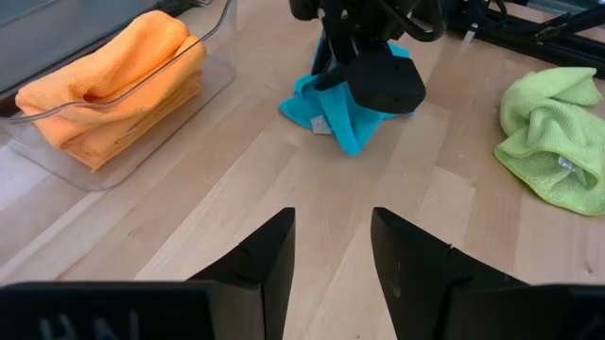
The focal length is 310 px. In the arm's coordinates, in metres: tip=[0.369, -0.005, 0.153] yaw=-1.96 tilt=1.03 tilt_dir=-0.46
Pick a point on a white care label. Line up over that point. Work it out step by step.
White care label: at (319, 127)
Spot straight below the gripper: (295, 327)
Error right in the picture ≈ 0.022 m
Error up in the picture ≈ 0.206 m
Picture right, in the arm's axes = (cos(yaw), sin(yaw)) = (cos(-1.96), sin(-1.96)) = (-0.379, -0.925)
Picture up, in the arm's axes = (-sin(yaw), cos(yaw)) = (0.925, -0.379)
Move = error right × picture right + error up × picture up = 0.022 × (-0.379, -0.925) + 0.206 × (0.925, -0.379) = (0.182, -0.098) m
New position = tip + move = (0.369, -0.005) + (0.182, -0.098) = (0.551, -0.103) m
Distance to move = √(0.182² + (-0.098)²) = 0.207 m
Lined up to begin with (within 0.02 m)? 0.207 ≥ 0.02, so no
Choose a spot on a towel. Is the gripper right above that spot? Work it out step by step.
Towel: at (549, 152)
Spot straight below the gripper: (295, 327)
Error right in the picture ≈ 0.258 m
Error up in the picture ≈ 0.162 m
Picture right, in the arm's axes = (cos(yaw), sin(yaw)) = (cos(-1.96), sin(-1.96)) = (-0.379, -0.925)
Picture up, in the arm's axes = (-sin(yaw), cos(yaw)) = (0.925, -0.379)
Move = error right × picture right + error up × picture up = 0.258 × (-0.379, -0.925) + 0.162 × (0.925, -0.379) = (0.052, -0.300) m
New position = tip + move = (0.369, -0.005) + (0.052, -0.300) = (0.421, -0.305) m
Distance to move = √(0.052² + (-0.300)²) = 0.304 m
Lined up (within 0.02 m)? 0.304 ≥ 0.02, so no
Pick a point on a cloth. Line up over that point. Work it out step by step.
Cloth: at (123, 64)
Spot straight below the gripper: (295, 327)
Error right in the picture ≈ -0.167 m
Error up in the picture ≈ 0.194 m
Picture right, in the arm's axes = (cos(yaw), sin(yaw)) = (cos(-1.96), sin(-1.96)) = (-0.379, -0.925)
Picture up, in the arm's axes = (-sin(yaw), cos(yaw)) = (0.925, -0.379)
Move = error right × picture right + error up × picture up = -0.167 × (-0.379, -0.925) + 0.194 × (0.925, -0.379) = (0.243, 0.081) m
New position = tip + move = (0.369, -0.005) + (0.243, 0.081) = (0.612, 0.076) m
Distance to move = √(0.243² + 0.081²) = 0.256 m
Lined up to begin with (within 0.02 m)? 0.256 ≥ 0.02, so no
